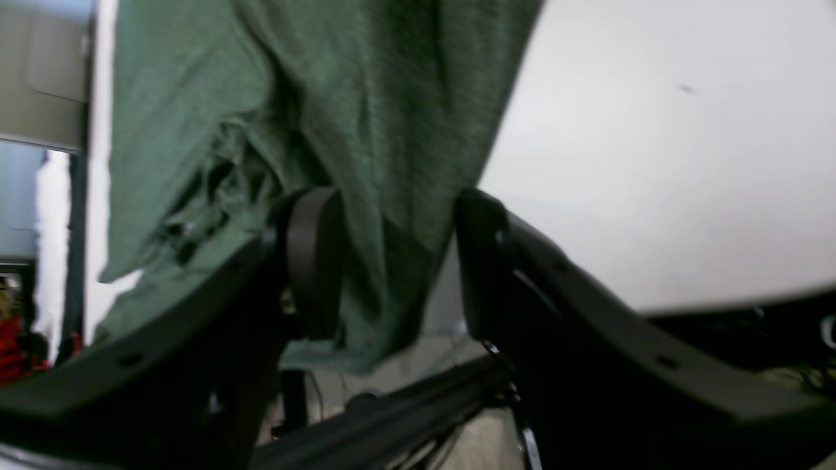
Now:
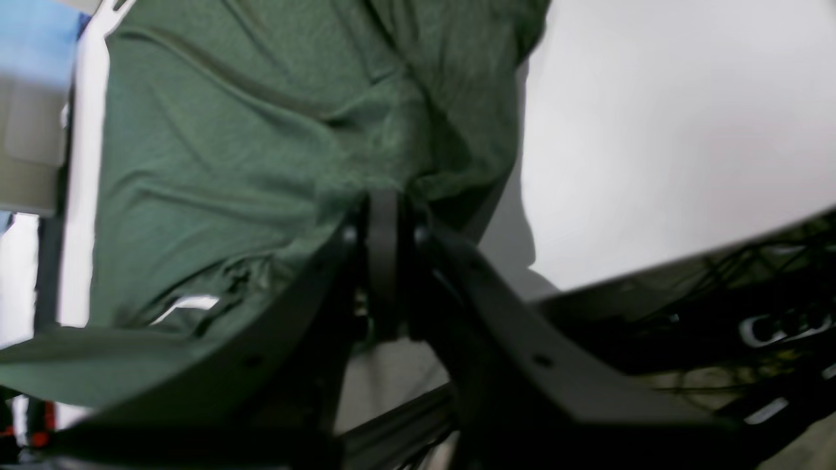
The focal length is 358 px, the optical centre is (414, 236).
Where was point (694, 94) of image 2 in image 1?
out of view
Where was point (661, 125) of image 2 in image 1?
out of view
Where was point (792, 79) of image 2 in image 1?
out of view
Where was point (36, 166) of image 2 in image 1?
[60, 100]
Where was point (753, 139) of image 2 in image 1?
out of view
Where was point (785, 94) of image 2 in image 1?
out of view
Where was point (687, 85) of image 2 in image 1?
out of view
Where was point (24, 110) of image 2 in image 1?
[46, 40]
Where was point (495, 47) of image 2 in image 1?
out of view
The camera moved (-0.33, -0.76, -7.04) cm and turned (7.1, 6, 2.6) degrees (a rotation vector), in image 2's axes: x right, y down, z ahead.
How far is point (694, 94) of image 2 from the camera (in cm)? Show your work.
Match in image 1: out of view, so can't triangulate
Depth ≈ 13.1 cm
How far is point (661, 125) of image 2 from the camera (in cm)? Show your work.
Match in image 1: out of view, so can't triangulate
Depth ≈ 13.5 cm
